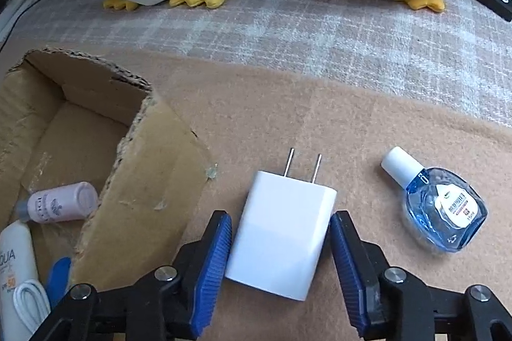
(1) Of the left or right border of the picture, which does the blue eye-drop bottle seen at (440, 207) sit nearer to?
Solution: right
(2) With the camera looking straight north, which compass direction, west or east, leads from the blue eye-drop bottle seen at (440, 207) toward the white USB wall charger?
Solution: west
